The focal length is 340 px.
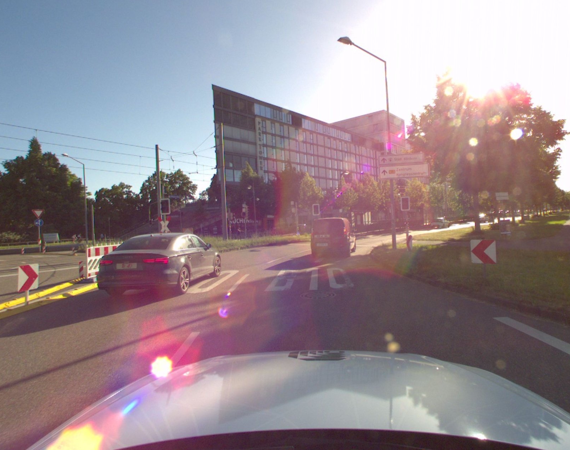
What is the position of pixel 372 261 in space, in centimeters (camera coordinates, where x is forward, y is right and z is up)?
(1318, 347, -139)

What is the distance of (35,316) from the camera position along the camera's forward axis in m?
6.85

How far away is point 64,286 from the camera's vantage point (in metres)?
9.98

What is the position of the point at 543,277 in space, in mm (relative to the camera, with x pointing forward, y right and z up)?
(7119, 5685, -1134)

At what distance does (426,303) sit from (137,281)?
217 inches

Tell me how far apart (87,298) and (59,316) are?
62.4 inches

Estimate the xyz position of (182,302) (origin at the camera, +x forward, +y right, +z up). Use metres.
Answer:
(7.30, -2.07, -1.57)

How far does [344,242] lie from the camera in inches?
571

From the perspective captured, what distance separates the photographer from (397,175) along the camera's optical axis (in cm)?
1690

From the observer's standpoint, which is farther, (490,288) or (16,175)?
(16,175)

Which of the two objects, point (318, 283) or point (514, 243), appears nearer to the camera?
point (318, 283)

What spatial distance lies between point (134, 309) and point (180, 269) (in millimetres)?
1454

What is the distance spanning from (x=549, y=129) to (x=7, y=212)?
49.3 metres

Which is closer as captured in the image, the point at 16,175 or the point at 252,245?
the point at 252,245

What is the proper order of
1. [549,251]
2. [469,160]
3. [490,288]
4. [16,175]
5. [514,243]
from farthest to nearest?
[16,175], [469,160], [514,243], [549,251], [490,288]

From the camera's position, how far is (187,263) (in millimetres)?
8390

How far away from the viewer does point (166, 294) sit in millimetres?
7582

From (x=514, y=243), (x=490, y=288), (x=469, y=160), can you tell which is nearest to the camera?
(x=490, y=288)

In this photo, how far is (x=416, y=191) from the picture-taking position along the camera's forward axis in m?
47.7

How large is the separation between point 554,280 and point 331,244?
28.8ft

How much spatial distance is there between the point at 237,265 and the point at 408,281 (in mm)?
7229

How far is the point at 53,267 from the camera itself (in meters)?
15.4

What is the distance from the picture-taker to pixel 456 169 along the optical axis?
2338cm
